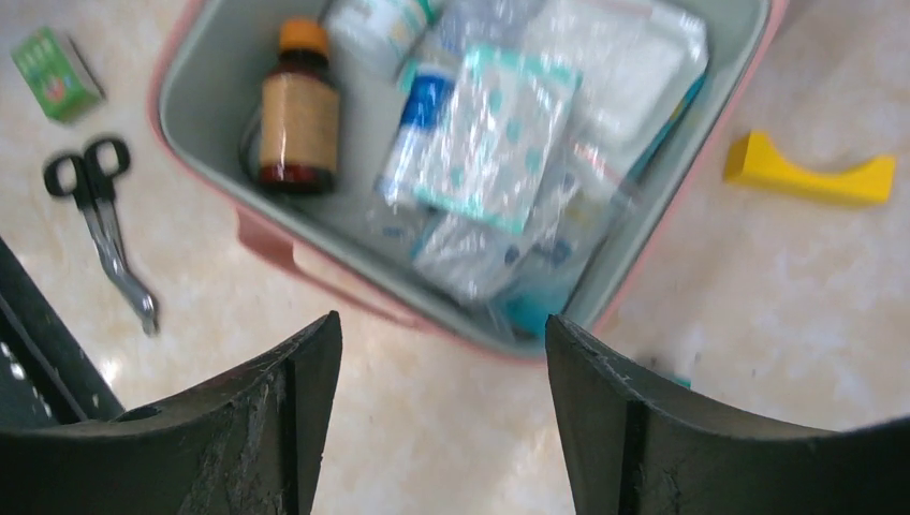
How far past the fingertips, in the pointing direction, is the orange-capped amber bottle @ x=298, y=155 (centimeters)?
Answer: 13.0 cm
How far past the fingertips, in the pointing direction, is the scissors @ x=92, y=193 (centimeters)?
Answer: 16.3 cm
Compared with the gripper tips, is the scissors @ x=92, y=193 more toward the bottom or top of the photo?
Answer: top
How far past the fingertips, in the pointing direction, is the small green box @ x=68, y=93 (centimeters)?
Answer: 20.9 cm
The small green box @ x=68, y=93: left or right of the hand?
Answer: left
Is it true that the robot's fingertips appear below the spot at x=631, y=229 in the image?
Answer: yep
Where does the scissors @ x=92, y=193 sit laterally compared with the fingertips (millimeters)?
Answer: left: 249 mm
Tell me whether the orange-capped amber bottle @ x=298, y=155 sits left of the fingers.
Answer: yep
